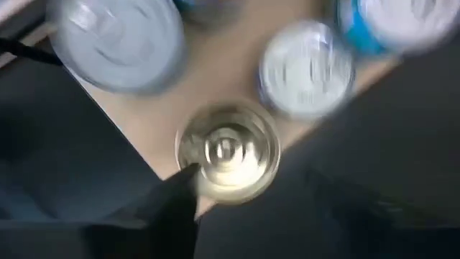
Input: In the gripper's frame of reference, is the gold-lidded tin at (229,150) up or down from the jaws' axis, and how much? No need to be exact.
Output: 1 inch down
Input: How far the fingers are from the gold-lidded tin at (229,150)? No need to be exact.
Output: 3 inches
